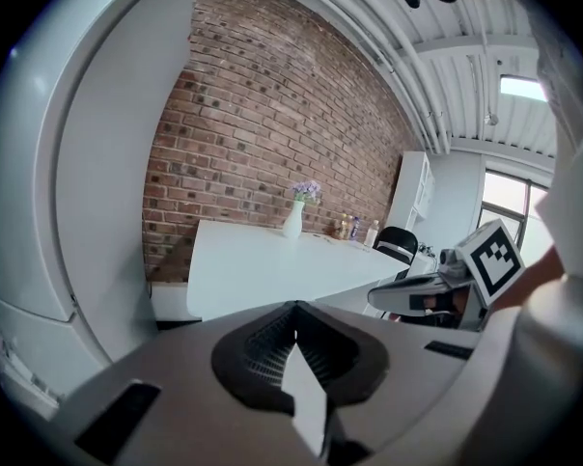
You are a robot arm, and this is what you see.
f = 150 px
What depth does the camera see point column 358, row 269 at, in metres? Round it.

Approx. 0.58 metres

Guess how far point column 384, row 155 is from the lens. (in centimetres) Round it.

Approx. 127 centimetres

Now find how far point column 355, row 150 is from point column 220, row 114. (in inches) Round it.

Approx. 40 inches

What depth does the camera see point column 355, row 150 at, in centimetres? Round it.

Approx. 105 centimetres

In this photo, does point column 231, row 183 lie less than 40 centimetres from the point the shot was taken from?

No

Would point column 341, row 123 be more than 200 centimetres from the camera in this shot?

No

